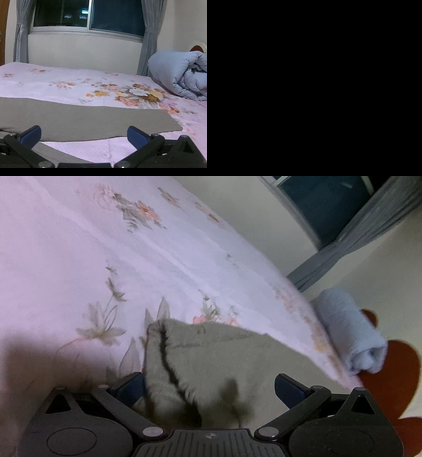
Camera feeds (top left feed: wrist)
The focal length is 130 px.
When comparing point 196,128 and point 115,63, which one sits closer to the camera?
point 196,128

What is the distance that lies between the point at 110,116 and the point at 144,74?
1383mm

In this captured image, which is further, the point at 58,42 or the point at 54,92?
the point at 58,42

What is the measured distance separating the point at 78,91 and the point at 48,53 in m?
1.248

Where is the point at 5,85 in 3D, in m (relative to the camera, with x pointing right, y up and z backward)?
(-0.536, 0.004, -0.583)

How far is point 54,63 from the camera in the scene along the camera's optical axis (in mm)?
1659

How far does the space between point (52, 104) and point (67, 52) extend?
4.402 feet

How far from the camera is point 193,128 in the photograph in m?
0.422

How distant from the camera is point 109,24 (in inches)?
66.53

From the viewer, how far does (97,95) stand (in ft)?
2.012

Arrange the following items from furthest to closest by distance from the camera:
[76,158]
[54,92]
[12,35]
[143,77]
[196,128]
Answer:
[12,35] → [143,77] → [54,92] → [196,128] → [76,158]

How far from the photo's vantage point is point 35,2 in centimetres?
146.8

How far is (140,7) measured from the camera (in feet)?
5.400

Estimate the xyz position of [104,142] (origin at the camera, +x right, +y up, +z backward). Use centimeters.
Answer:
(0.5, -14.4, -30.6)

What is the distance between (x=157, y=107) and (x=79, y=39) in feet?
4.557

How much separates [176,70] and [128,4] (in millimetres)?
1365

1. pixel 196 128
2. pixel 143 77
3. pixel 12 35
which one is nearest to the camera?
pixel 196 128

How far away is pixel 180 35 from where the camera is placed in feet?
4.964

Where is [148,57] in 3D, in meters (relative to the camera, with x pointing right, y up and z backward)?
(0.585, 0.348, -1.647)

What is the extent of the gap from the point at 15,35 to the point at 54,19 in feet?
1.899

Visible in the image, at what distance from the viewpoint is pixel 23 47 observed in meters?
1.482

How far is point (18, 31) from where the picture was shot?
4.492 feet

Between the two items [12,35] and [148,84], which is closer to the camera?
[148,84]
